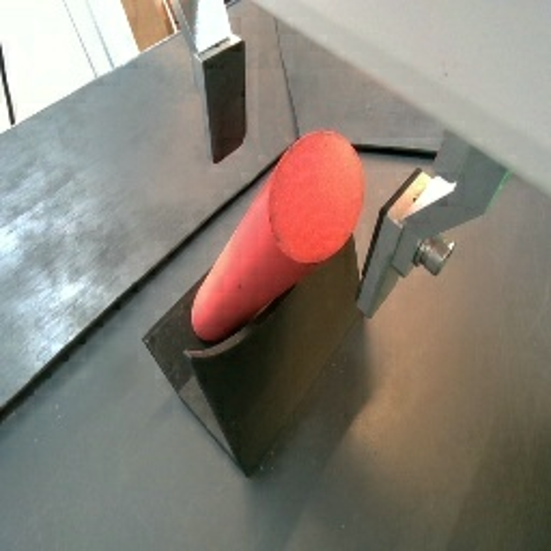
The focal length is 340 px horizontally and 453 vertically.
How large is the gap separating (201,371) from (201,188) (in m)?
0.290

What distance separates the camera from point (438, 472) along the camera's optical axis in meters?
0.161

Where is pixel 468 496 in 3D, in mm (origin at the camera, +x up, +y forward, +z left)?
(-74, 151, -90)

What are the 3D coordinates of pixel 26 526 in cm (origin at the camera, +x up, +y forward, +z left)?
(-12.3, 22.0, 15.9)

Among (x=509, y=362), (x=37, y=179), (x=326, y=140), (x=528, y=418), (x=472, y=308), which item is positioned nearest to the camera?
(x=326, y=140)

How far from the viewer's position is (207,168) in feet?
1.398

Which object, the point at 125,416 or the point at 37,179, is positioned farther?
the point at 37,179

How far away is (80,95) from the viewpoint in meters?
0.407

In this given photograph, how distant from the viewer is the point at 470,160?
84 millimetres

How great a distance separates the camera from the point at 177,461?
213mm

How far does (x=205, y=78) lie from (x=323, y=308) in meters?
0.120

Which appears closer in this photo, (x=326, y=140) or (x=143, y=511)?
(x=326, y=140)

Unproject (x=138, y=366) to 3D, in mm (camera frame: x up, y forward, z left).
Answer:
(-57, 285, 111)

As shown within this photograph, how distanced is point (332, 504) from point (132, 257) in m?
0.289

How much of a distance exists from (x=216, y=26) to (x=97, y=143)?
12.66 inches

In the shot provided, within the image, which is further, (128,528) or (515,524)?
(128,528)

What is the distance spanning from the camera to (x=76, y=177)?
0.376 metres

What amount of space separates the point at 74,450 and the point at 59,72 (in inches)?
16.41

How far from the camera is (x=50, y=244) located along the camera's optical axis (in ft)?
1.143

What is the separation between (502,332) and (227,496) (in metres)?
0.175

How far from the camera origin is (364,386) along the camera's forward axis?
0.669ft

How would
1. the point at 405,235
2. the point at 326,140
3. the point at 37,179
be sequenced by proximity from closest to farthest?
the point at 405,235 < the point at 326,140 < the point at 37,179

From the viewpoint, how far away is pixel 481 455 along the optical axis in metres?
0.160
